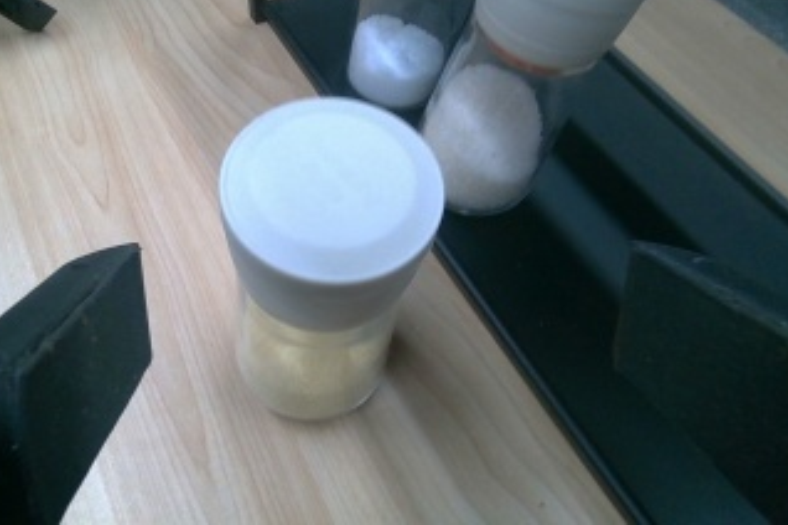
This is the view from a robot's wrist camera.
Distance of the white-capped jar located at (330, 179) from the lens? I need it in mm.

132

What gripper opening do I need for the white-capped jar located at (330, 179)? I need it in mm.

44

